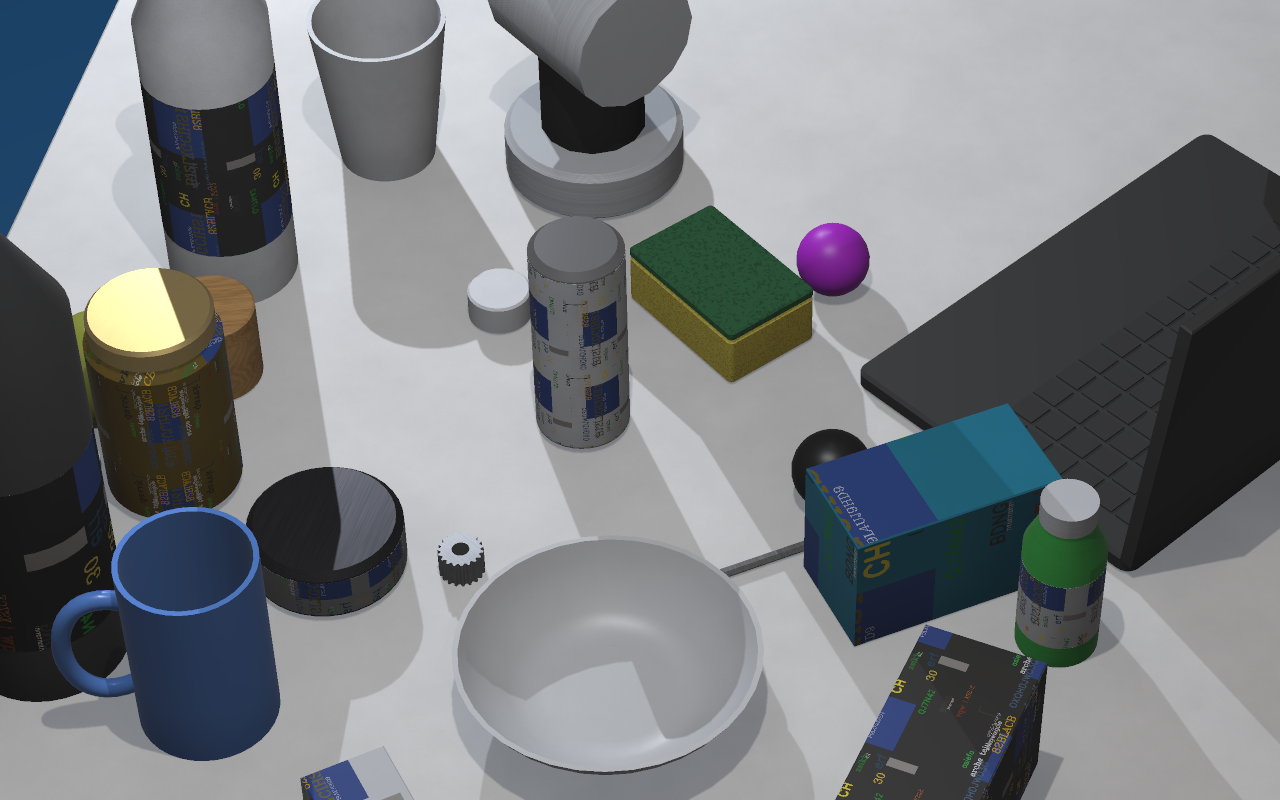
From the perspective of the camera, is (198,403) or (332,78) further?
(332,78)

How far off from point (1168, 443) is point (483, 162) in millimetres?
523

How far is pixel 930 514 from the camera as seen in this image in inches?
67.98

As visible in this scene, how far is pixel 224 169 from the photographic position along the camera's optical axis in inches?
74.32

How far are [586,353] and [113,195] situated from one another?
1.237 feet

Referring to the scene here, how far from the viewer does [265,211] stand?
192.4cm

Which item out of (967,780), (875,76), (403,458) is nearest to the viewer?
(967,780)

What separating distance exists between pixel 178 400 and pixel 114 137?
0.35 m

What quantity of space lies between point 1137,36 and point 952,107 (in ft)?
0.46

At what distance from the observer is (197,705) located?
66.43 inches

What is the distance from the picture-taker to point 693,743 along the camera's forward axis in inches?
66.69

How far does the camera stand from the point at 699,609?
69.30 inches

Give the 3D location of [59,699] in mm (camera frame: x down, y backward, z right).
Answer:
(157, -1750, -304)

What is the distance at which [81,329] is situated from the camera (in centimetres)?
185.8

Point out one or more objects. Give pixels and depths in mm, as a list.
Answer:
- box (923, 522): 1723 mm
- bowl (607, 654): 1759 mm

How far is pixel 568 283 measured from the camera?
1.78 meters

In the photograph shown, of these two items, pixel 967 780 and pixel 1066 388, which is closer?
pixel 967 780

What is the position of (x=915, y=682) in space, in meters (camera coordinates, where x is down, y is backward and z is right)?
(0.139, -1.643, 0.135)
